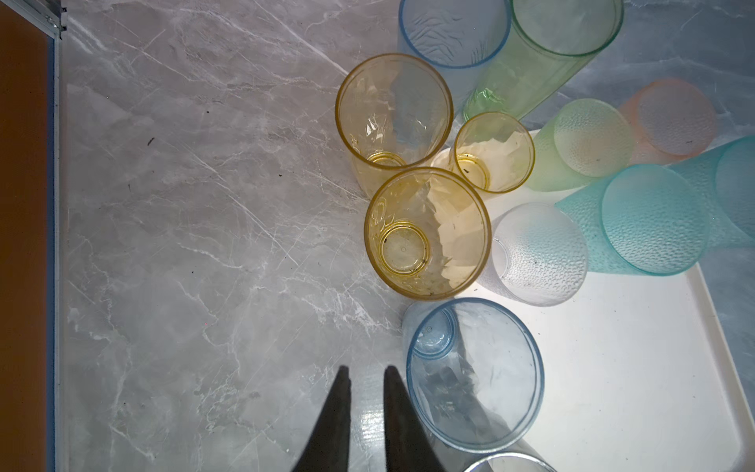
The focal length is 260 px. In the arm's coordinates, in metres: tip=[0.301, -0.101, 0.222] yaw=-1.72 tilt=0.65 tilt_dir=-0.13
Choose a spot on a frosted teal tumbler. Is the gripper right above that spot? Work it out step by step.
Frosted teal tumbler: at (638, 213)
Where the gripper would land: (368, 316)
Error right in the picture ~ 0.200 m
Error up in the picture ~ 0.081 m
Picture right, in the arm's axes = (cos(yaw), sin(yaw)) = (cos(-1.72), sin(-1.72)) = (-0.149, -0.989)
Picture up, in the arm's axes = (-sin(yaw), cos(yaw)) = (0.989, -0.149)
Move = error right * picture right + error up * picture up = 0.200 * (-0.149, -0.989) + 0.081 * (0.989, -0.149) = (0.050, -0.210) m
Target = tip + move = (0.301, -0.101) + (0.050, -0.210) = (0.351, -0.311) m
Distance to move = sqrt(0.050**2 + (-0.210)**2) = 0.216 m
Lined up (within 0.02 m)? 0.216 >= 0.02, so no
